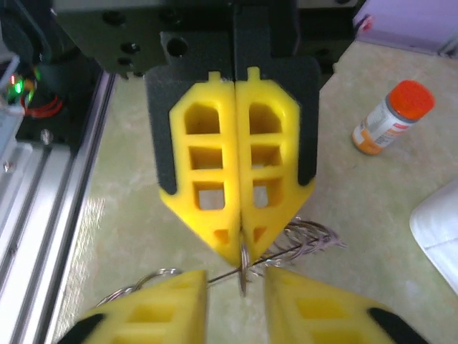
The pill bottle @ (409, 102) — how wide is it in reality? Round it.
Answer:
5 cm
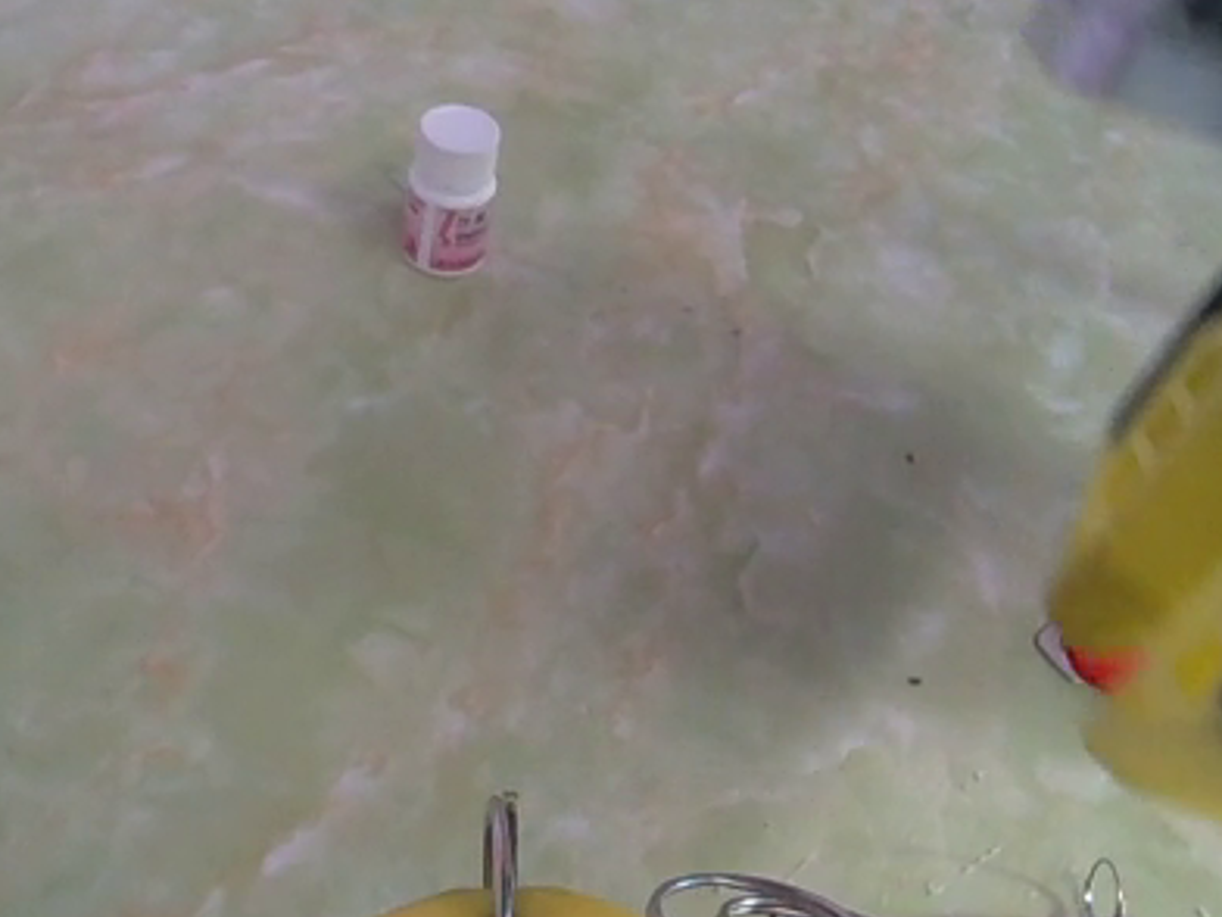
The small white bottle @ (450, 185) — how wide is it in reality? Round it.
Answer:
3 cm
